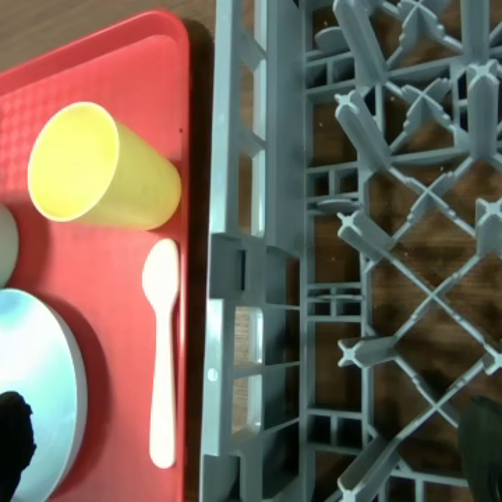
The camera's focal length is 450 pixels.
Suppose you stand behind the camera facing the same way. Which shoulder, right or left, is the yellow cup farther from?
right

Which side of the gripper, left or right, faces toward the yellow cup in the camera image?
left

